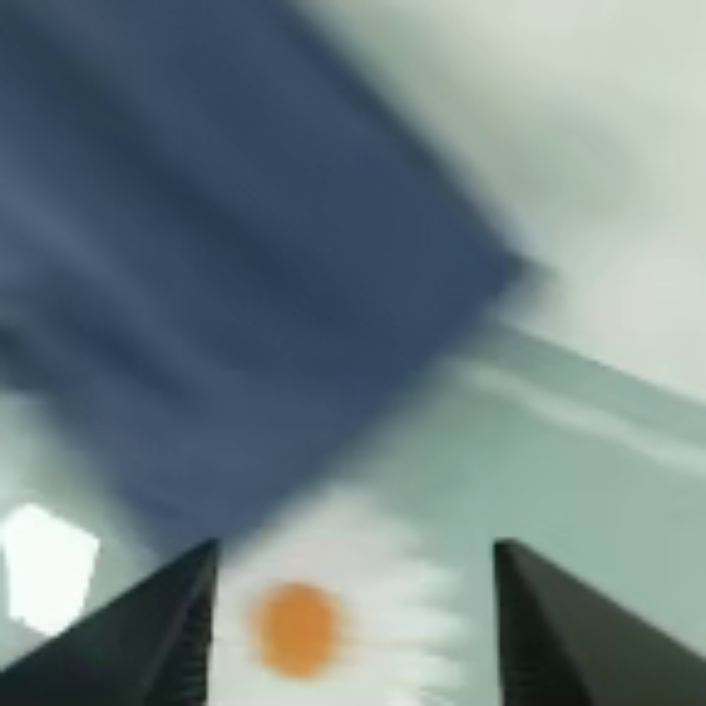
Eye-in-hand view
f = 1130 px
Input: farther from camera: the spot at pixel (x=185, y=407) or the spot at pixel (x=180, y=629)?
Output: the spot at pixel (x=185, y=407)
Input: how far away is the spot at pixel (x=348, y=264) from the camera in this shot
Roughly is fine.
Output: about 15 inches
Input: Find the real distance, not the image one, between the spot at pixel (x=185, y=407) and the spot at pixel (x=629, y=214). Roughly is fine.
Output: about 7 inches
Input: Camera-to-spot at pixel (x=629, y=214) range? Roughly is fine.
Output: about 14 inches
Input: Measure the spot at pixel (x=481, y=644) to the spot at pixel (x=629, y=155), straight line. Roughly is fine.
Output: about 7 inches
